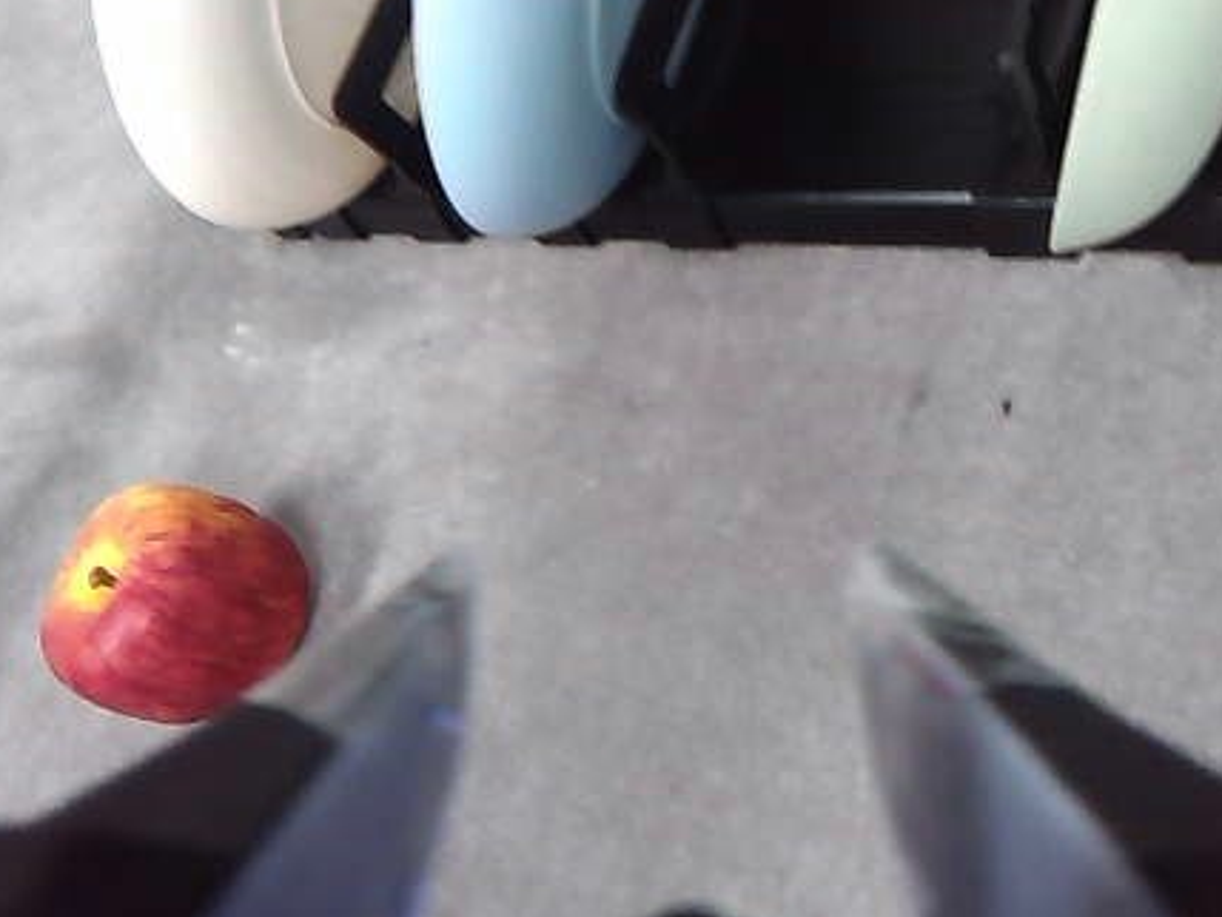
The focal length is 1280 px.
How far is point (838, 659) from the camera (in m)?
0.325
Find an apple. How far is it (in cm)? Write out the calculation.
Position in the image: (180, 593)
Edges: (139, 716), (219, 497)
Apparent span = √((219 − 139)² + (716 − 497)²) = 233 px
True span ≈ 6.8 cm
Distance from the camera = focal length × true span ÷ apparent span = 1280 × 6.8 ÷ 233 = 37.4 cm
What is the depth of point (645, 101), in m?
0.359
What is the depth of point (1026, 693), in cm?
9.9
